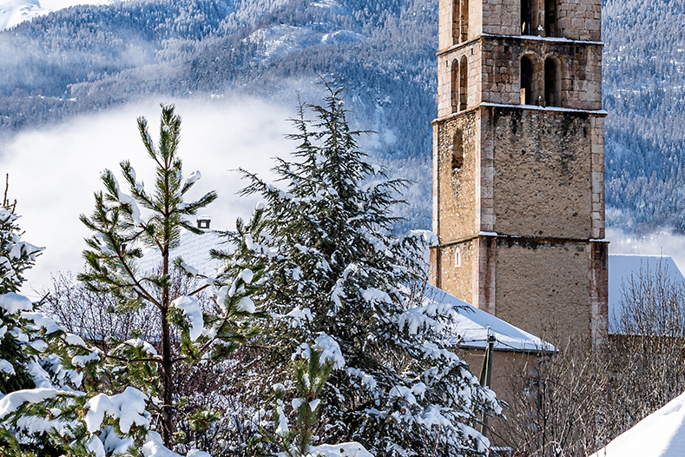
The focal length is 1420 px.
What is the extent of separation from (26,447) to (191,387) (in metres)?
5.83

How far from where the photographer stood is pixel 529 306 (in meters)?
45.2

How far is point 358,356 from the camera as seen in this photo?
68.2ft

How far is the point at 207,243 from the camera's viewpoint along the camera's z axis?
48841mm

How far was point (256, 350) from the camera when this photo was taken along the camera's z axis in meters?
20.5

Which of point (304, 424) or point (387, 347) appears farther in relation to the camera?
point (387, 347)

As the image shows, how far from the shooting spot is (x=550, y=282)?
45429 mm

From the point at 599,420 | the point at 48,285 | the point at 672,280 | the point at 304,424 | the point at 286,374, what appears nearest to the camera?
the point at 304,424

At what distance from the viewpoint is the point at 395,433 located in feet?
66.9

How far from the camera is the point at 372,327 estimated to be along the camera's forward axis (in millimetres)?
21140

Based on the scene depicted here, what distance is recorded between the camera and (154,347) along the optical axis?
1321 centimetres

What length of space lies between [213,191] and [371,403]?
881cm

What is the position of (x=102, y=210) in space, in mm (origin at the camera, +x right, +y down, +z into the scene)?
(-2056, -161, 12450)

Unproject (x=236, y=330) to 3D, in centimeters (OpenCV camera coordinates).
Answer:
(-94, 90, 1295)

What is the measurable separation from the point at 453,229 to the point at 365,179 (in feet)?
85.5

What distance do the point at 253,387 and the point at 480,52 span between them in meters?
28.4

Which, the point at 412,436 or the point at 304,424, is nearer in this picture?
the point at 304,424

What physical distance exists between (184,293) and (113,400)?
2901 millimetres

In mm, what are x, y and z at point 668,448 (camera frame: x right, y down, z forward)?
(3142, 2113, 13733)

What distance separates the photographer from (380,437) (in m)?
20.4

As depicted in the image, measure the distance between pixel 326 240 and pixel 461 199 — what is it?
2645 centimetres

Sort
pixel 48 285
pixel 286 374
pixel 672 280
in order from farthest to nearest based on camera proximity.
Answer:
1. pixel 48 285
2. pixel 672 280
3. pixel 286 374

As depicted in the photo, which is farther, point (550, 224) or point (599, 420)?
point (550, 224)
